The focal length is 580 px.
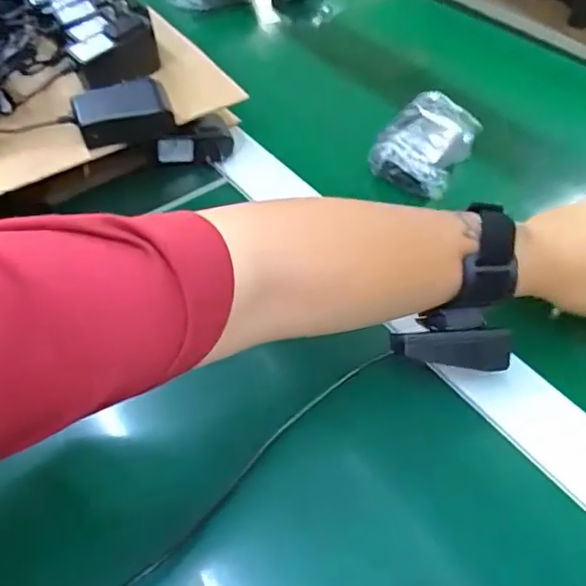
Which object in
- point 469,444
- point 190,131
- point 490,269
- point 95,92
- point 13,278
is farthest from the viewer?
point 190,131

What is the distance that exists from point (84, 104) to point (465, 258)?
30.3 cm

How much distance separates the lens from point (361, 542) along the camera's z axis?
366 millimetres

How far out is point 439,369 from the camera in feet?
1.199

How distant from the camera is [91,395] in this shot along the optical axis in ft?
0.755

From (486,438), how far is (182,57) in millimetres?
408

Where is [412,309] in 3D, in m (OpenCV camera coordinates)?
(0.070, 0.010, 0.339)

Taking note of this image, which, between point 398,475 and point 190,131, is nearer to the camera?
point 398,475

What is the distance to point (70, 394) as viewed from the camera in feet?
0.735

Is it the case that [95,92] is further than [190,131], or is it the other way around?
[190,131]

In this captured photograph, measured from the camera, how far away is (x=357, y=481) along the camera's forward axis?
1.234ft

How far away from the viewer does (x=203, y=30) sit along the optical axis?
785 millimetres

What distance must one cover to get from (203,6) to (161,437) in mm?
602

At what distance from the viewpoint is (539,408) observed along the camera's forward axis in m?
0.355

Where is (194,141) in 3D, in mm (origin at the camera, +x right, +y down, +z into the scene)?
(-87, -133, 508)

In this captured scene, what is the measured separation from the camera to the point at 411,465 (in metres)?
0.372

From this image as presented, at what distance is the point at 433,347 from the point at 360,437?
78 mm

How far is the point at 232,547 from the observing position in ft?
1.208

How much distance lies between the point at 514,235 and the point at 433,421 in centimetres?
12.7

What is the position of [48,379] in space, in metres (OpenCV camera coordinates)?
(-0.093, 0.033, 0.218)

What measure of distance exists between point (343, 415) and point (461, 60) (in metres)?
0.560

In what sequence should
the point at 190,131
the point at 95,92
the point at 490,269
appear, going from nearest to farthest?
the point at 490,269
the point at 95,92
the point at 190,131

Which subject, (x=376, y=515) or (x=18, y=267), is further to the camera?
(x=376, y=515)
